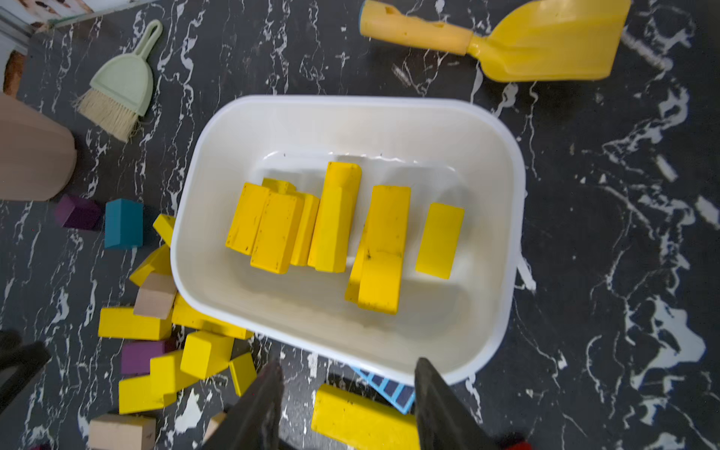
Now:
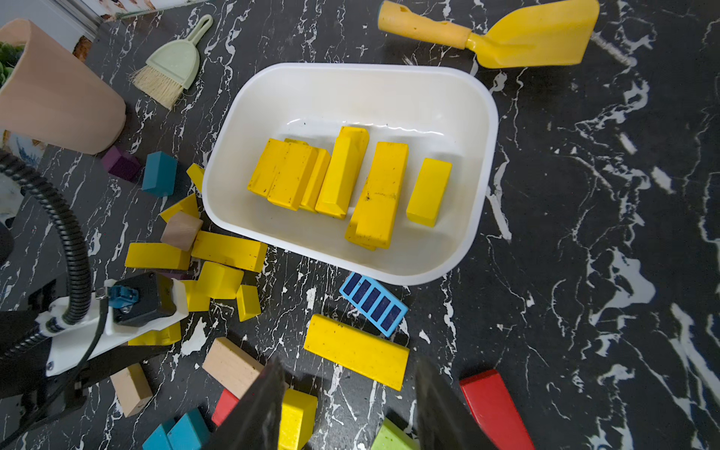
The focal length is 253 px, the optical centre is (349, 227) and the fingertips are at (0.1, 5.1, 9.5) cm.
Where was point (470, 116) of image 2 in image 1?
[484, 154]
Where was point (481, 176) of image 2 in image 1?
[510, 239]
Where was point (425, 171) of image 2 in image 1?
[433, 218]
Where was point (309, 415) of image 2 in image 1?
out of view
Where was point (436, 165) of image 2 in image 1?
[446, 212]
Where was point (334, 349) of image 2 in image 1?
[346, 430]
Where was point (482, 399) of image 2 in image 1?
out of view
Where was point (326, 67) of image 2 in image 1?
[302, 100]
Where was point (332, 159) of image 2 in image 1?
[321, 207]
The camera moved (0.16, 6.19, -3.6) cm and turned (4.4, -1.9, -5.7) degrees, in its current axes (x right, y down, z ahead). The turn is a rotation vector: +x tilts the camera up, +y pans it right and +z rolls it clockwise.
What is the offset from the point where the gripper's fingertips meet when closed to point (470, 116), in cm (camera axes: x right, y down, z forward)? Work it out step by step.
Match in image 1: (484, 154)
Lens distortion: small
With the camera's turn undone = (484, 154) rotated by (-4.4, 1.9, 5.7) degrees = (498, 188)
Parallax in y = 188 − 116 = 72 px
Pixels from centre = 188 − 227 = -39 px
Depth = (focal length × move down − pixels from centre × move ahead) ÷ parallax = (253 × 6.19 − (-39) × (-3.6)) ÷ 72 = (1566.07 − 140.4) ÷ 72 = 1425.67 ÷ 72 = 19.8 cm
Right of the camera ≈ 9.6 cm
Down from the camera ≈ -8.2 cm
Offset = (right, down, depth) − fingertips = (9.6, -8.2, 19.8) − (0.1, 5.1, 9.5) = (9.5, -13.3, 10.3) cm
Between the fingers? no
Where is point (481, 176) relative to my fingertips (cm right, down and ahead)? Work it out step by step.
Match in image 1: (510, 239)
Lens distortion: small
With the camera's turn undone = (510, 239) rotated by (-4.4, 1.9, 5.7) degrees = (521, 276)
Parallax in y = 276 − 176 = 100 px
Pixels from centre = 276 − 227 = 49 px
Depth = (focal length × move down − pixels from centre × move ahead) ÷ parallax = (253 × 6.19 − 49 × (-3.6)) ÷ 100 = (1566.07 − (-176.4)) ÷ 100 = 1742.47 ÷ 100 = 17.4 cm
Right of the camera ≈ 9.1 cm
Down from the camera ≈ -3.3 cm
Offset = (right, down, depth) − fingertips = (9.1, -3.3, 17.4) − (0.1, 5.1, 9.5) = (9.0, -8.4, 7.9) cm
Between the fingers? no
